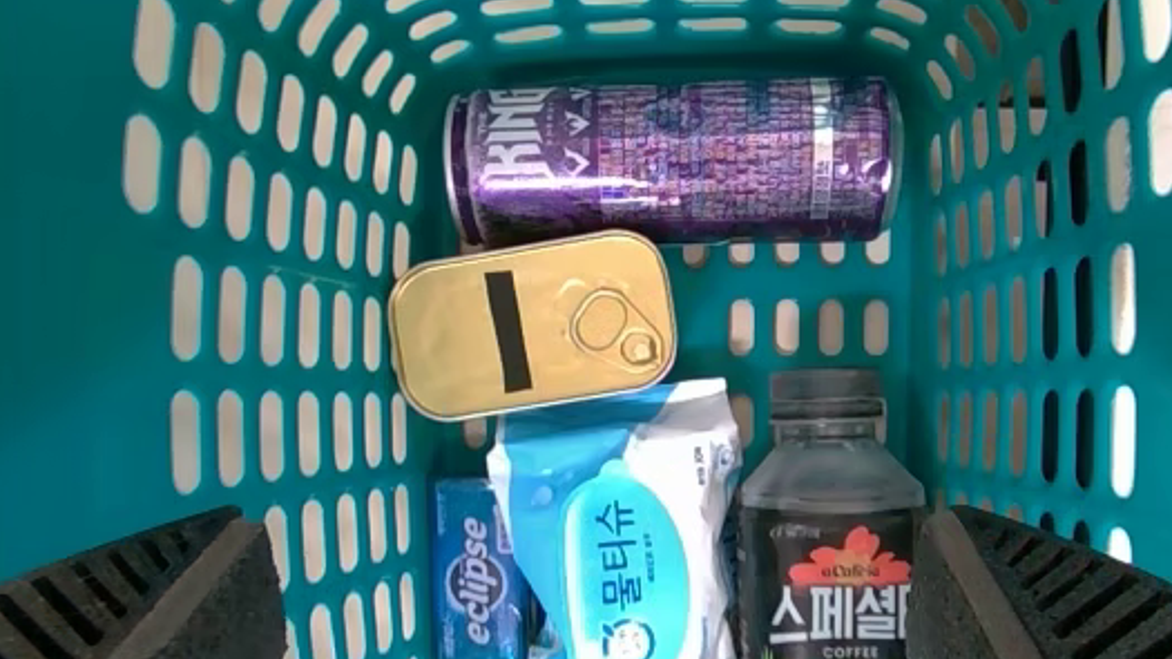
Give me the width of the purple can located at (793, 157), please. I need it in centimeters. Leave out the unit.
5.1
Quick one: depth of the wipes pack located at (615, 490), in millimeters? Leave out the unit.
310
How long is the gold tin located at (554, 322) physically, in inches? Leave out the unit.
4.0
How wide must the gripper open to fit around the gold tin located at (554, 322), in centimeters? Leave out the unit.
5.6
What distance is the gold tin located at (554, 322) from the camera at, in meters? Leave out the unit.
0.309
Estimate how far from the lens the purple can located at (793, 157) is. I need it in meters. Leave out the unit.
0.291
